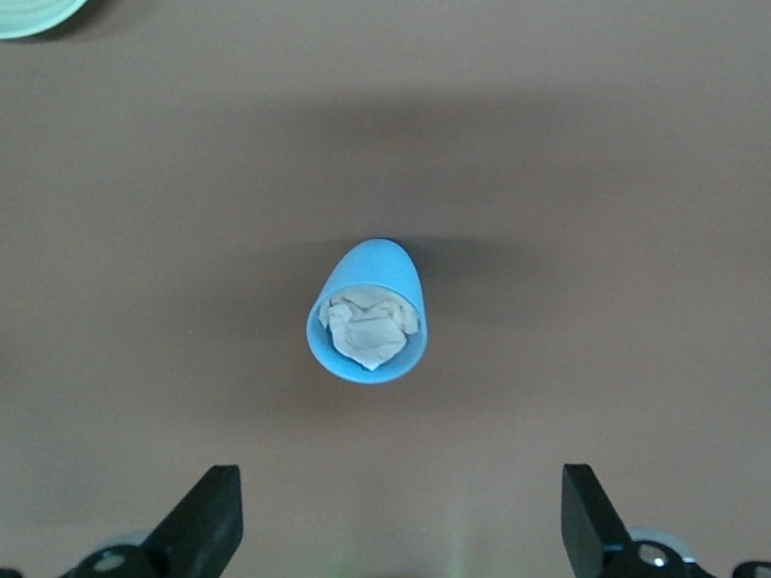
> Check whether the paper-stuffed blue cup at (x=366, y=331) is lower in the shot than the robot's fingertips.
no
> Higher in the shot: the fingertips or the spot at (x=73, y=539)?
the fingertips
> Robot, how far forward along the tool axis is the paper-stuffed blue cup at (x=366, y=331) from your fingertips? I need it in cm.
23.6 centimeters
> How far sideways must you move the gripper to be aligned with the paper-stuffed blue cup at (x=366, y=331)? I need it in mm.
left by 42 millimeters
